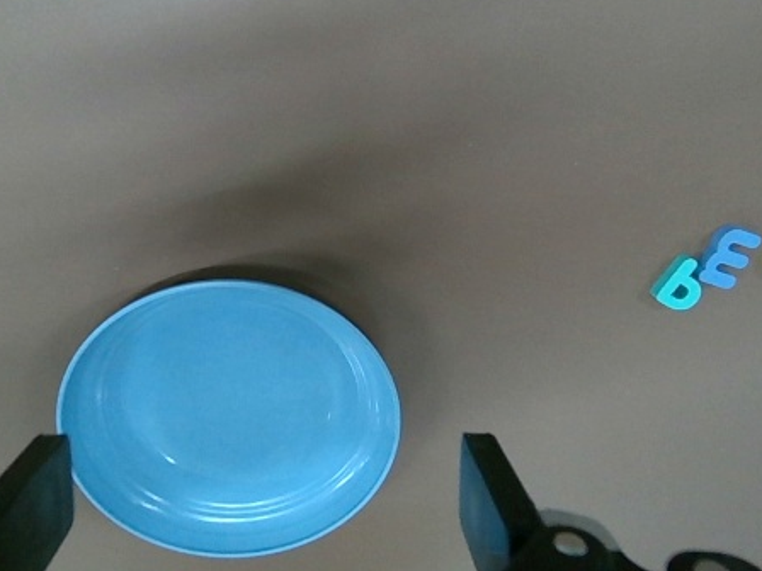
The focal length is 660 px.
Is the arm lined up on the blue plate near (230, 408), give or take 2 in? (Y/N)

N

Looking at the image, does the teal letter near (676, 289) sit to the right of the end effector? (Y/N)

Y

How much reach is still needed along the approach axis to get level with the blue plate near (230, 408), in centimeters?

22.8

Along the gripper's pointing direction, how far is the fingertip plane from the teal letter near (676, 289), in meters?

0.223

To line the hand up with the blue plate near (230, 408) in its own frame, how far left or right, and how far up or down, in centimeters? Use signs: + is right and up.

-3.8, -8.5

